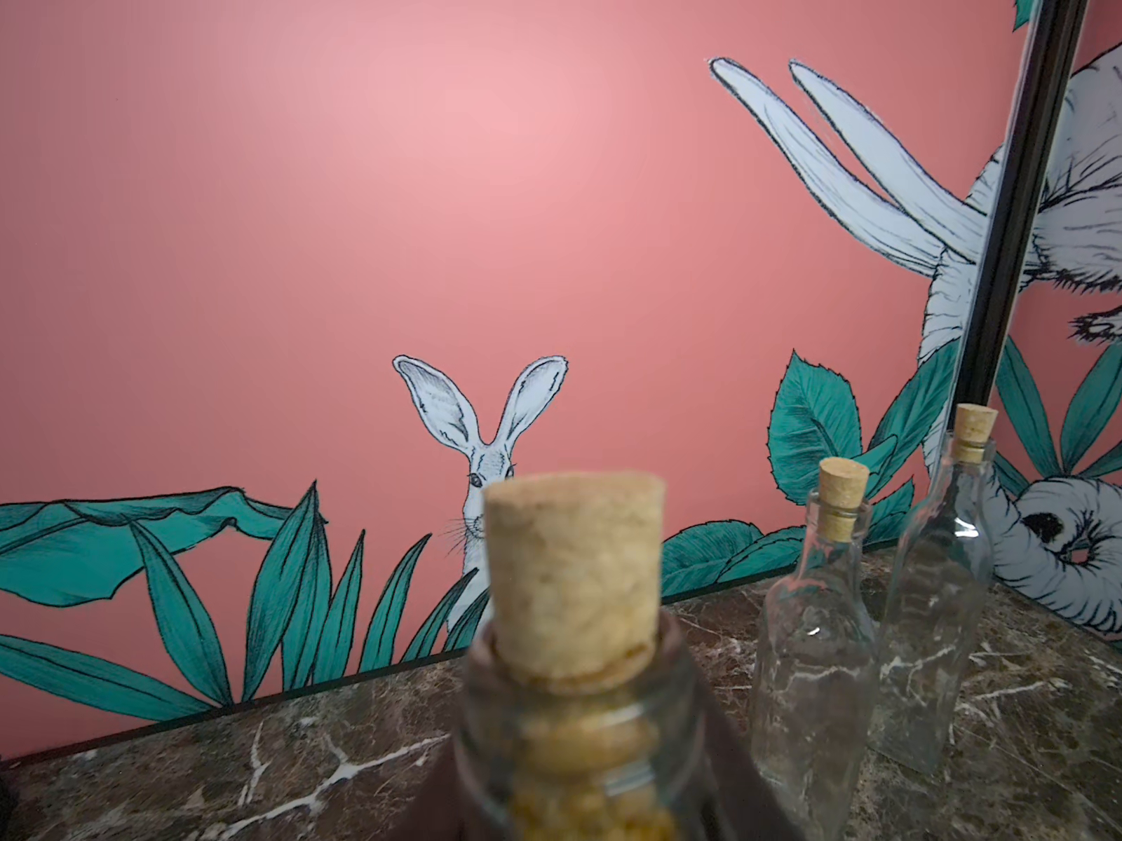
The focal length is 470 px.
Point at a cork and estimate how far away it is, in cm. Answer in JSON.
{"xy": [843, 477], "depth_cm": 23.0}
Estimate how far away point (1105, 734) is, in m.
0.406
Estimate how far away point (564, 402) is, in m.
0.495
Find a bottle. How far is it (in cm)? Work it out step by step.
Position in the image: (946, 558)
Endpoints: (894, 759), (984, 406)
Span in the image = sqrt((984 - 894)**2 + (759 - 406)**2) = 364 px
Real span ~ 27.4 cm
Depth = focal length * real span / span in the image = 470 * 27.4 / 364 = 35.4 cm
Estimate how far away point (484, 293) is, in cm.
44.2
